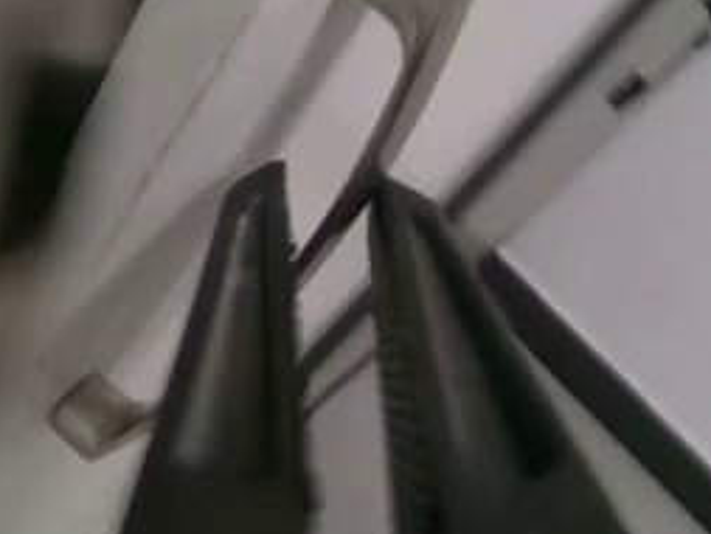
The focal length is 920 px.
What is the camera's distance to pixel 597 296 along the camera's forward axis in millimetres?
959

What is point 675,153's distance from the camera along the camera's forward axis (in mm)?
871

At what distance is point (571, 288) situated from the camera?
969 mm

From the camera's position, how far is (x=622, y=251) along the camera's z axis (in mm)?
930

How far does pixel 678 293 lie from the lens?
919 millimetres

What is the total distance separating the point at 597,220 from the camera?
36.51 inches

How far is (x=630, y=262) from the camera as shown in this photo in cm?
92.9

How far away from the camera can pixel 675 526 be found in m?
1.00
